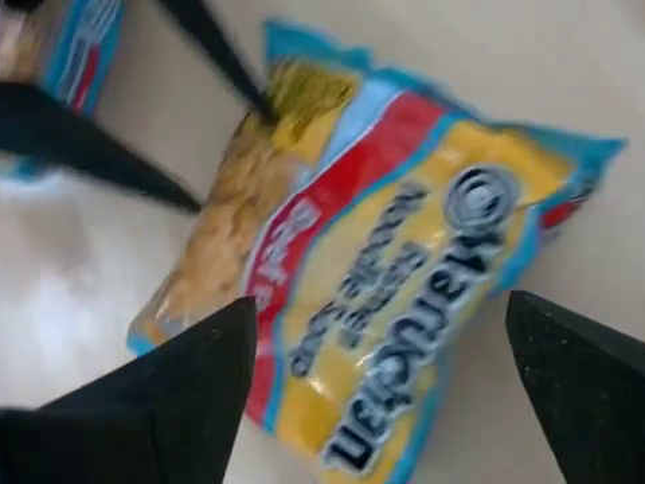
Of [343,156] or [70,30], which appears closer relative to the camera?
[343,156]

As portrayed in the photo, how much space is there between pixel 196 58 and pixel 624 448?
204 mm

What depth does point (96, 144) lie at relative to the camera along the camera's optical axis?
14.9 centimetres

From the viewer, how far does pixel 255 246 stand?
14.9cm

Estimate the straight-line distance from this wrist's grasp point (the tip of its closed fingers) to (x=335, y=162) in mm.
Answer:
54

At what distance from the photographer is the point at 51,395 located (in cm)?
23.2

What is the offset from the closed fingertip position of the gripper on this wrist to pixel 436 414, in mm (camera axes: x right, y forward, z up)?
(23, 37, -40)

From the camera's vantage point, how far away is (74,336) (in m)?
0.226

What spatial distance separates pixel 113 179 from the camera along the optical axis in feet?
0.515

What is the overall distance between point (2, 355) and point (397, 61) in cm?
26.2

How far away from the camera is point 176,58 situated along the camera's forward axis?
0.668 feet

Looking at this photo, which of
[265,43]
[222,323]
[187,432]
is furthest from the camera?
[265,43]

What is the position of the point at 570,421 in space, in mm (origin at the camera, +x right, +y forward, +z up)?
(47, 79, -34)

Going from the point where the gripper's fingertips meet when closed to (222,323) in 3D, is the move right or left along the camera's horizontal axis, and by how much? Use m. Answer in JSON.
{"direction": "left", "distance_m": 0.036}

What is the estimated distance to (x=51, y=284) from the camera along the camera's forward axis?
0.236m

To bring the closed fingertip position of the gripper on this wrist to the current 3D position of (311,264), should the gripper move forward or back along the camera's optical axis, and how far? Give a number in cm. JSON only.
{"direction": "forward", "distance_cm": 2.9}

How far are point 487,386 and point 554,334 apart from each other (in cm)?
6.3

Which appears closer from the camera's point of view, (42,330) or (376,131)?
(376,131)

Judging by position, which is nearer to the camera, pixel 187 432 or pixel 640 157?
pixel 187 432

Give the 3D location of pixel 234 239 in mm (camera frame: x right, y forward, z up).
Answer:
(-31, 155, 1)

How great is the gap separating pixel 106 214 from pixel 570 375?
8.30 inches

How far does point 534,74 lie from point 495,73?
0.012 m

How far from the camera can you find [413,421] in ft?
0.388

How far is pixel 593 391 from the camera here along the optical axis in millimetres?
72

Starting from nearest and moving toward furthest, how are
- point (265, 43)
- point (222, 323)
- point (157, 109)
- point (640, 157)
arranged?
point (222, 323)
point (640, 157)
point (265, 43)
point (157, 109)

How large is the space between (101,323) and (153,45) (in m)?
0.136

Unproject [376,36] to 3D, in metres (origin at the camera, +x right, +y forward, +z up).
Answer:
(0.020, 0.161, 0.076)
